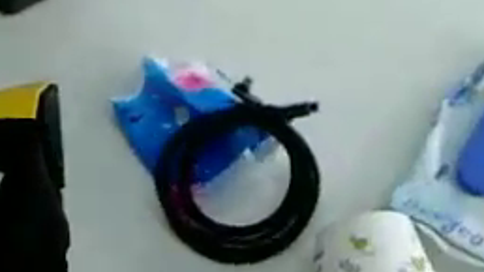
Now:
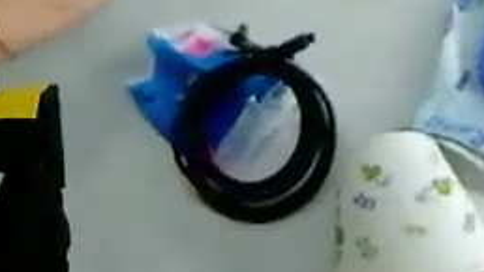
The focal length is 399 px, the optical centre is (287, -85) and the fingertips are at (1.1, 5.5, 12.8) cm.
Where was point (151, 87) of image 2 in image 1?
[138, 109]
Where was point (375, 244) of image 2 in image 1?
out of view
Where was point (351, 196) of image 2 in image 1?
[337, 260]
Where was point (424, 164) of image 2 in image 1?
[406, 243]
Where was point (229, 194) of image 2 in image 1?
[207, 233]
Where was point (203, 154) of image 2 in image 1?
[185, 192]
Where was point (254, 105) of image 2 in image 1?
[246, 157]
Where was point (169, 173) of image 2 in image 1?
[148, 202]
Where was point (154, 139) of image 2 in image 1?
[135, 164]
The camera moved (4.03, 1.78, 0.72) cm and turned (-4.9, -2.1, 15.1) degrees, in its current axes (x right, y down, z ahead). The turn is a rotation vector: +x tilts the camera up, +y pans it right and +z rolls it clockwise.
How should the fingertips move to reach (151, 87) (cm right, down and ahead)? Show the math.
Match in image 1: (138, 109)
Lens distortion: large, but it mostly cancels out here
Without the rotation = (138, 109) rotated by (4.9, 2.1, -15.1) degrees = (208, 95)
Shift in x = 208 - 151 = 57 px
Pixels from centre = 208 - 287 = -79 px
Depth = (focal length * move right - pixels from centre * move ahead) / shift = (399 * 4.03 - (-79) * 0.72) / 57 = (1607.97 - (-56.88)) / 57 = 1664.85 / 57 = 29.2 cm
Right of the camera ≈ -11.2 cm
Down from the camera ≈ 14.1 cm
From the fingertips = (right, down, depth) - fingertips = (-11.2, 14.1, 29.2) - (1.1, 5.5, 12.8) = (-12.3, 8.6, 16.4) cm
Between the fingers? no
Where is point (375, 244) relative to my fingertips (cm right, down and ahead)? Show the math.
Match in image 1: out of view, so can't triangulate
Depth ≈ 10.4 cm
Right of the camera ≈ 3.1 cm
Down from the camera ≈ 11.8 cm
From the fingertips = (right, down, depth) - fingertips = (3.1, 11.8, 10.4) - (1.1, 5.5, 12.8) = (2.0, 6.3, -2.4) cm
Between the fingers? no
